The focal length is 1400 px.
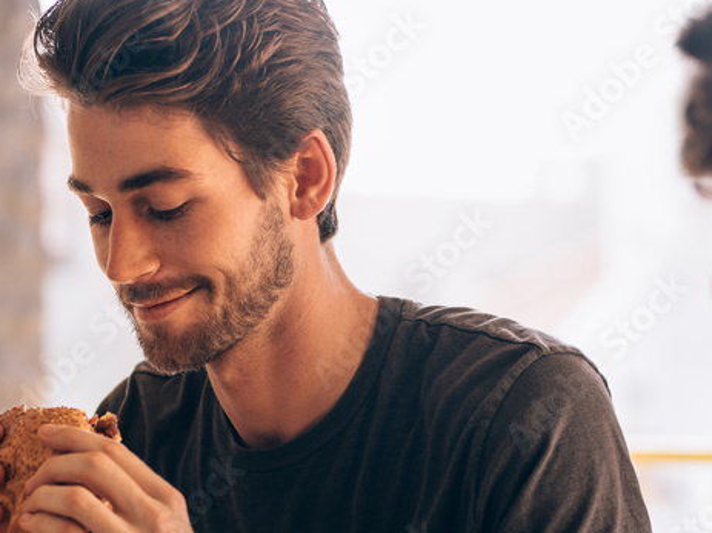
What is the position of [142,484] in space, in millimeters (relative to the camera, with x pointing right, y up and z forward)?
(-194, -198, 1253)

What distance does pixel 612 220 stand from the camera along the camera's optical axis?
137 inches

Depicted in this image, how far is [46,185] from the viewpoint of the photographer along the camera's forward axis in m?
3.83

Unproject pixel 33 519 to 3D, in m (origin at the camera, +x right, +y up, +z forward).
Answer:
(-0.29, -0.23, 1.24)

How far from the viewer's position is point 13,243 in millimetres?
3811

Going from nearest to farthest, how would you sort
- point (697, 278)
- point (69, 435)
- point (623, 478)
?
point (69, 435) < point (623, 478) < point (697, 278)

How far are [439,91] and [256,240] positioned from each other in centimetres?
182

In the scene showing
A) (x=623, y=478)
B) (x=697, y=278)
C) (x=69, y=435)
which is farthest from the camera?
(x=697, y=278)

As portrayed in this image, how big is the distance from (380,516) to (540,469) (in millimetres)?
208

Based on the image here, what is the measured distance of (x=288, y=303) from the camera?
1678 mm

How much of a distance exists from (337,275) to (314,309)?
0.07 meters

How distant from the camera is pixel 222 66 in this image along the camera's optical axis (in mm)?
1614

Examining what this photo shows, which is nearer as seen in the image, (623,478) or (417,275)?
(623,478)

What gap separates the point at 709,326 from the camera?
3.45m

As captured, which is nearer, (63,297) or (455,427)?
(455,427)

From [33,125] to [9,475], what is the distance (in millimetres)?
2616

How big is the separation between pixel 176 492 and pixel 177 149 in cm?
47

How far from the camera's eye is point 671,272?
3340mm

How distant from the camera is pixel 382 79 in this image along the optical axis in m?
3.34

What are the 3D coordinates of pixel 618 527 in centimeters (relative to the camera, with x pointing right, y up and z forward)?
(27, -27, 145)

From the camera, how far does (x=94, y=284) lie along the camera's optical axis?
3798mm

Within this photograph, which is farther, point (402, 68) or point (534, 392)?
point (402, 68)

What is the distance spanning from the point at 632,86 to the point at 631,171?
29 centimetres
